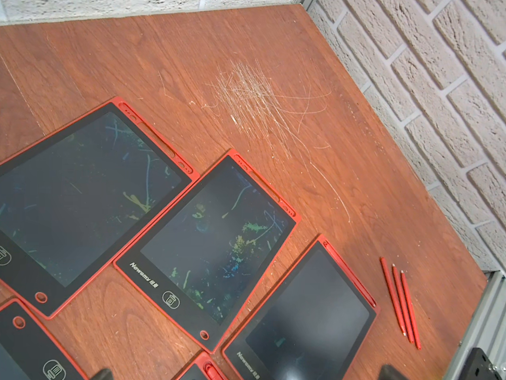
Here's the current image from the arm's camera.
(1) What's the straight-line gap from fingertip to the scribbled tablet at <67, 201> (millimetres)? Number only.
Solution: 281
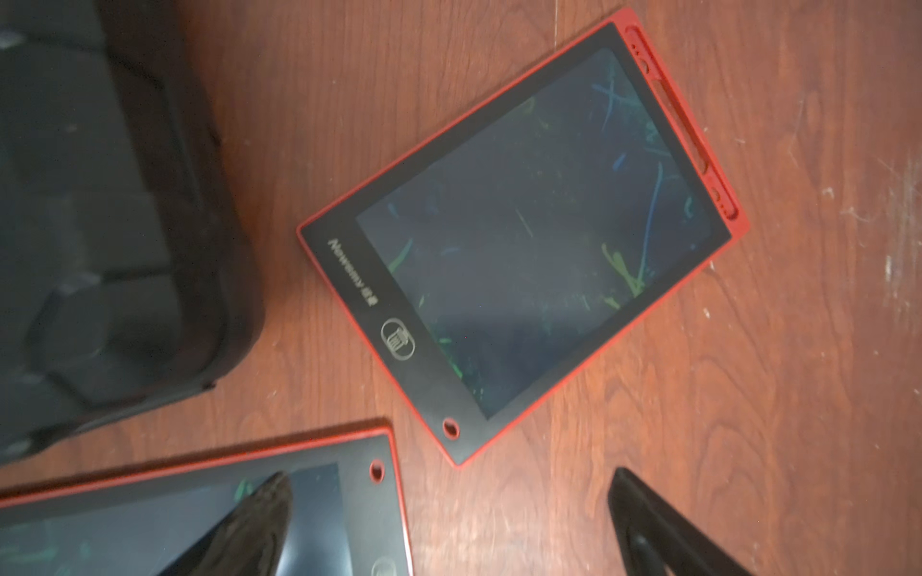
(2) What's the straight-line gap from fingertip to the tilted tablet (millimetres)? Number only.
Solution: 120
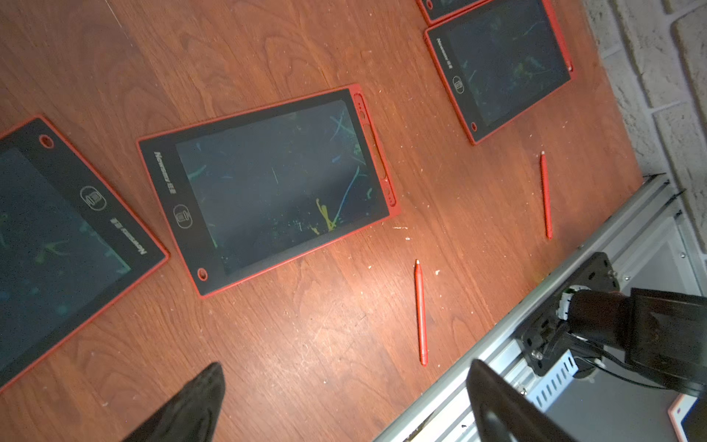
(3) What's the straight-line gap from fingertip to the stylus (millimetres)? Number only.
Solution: 219
